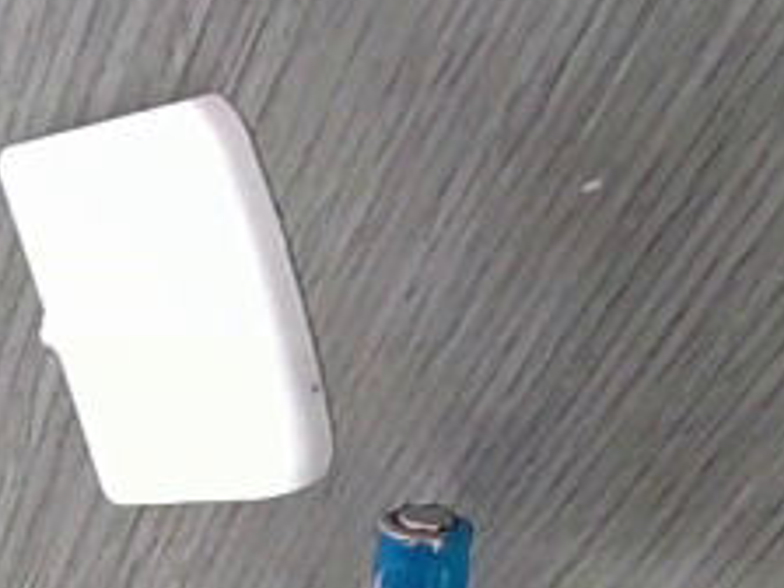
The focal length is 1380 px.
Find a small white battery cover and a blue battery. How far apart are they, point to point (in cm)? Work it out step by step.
Small white battery cover: pixel (176, 330), depth ≈ 17.1 cm
Blue battery: pixel (418, 540), depth ≈ 14.3 cm
Offset across the image ≈ 4.0 cm
Depth offset = 17.1 − 14.3 = 2.8 cm
Distance = √(offset across the image² + depth offset²) = √(4.0² + 2.8²) = 4.9 cm
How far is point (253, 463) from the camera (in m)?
0.174
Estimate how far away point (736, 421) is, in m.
0.151
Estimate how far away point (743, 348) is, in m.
0.147
